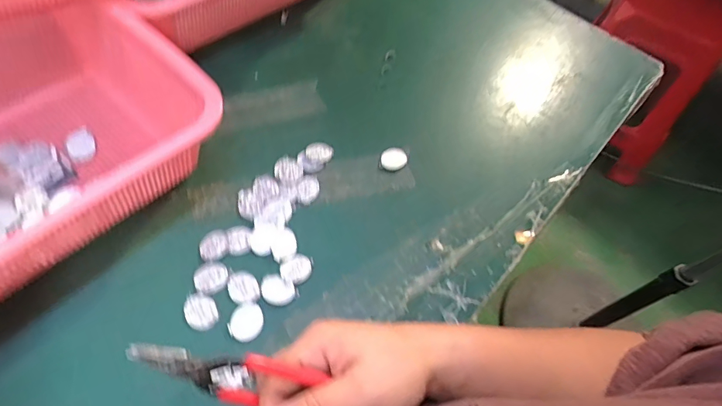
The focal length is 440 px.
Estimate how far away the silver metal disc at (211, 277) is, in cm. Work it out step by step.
Endpoints: (193, 279), (228, 279)
Actual span ≈ 2.7 cm
Apparent span = 228 − 193 = 35 px
Distance from the camera = focal length × actual span / apparent span = 440 × 2.7 / 35 = 33.9 cm
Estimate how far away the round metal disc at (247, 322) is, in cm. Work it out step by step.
Endpoints: (245, 303), (245, 342)
Actual span ≈ 2.9 cm
Apparent span = 342 − 303 = 39 px
Distance from the camera = focal length × actual span / apparent span = 440 × 2.9 / 39 = 32.7 cm
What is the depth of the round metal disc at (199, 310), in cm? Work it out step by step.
Endpoints: (201, 294), (201, 331)
Actual span ≈ 2.8 cm
Apparent span = 331 − 294 = 37 px
Distance from the camera = focal length × actual span / apparent span = 440 × 2.8 / 37 = 33.3 cm
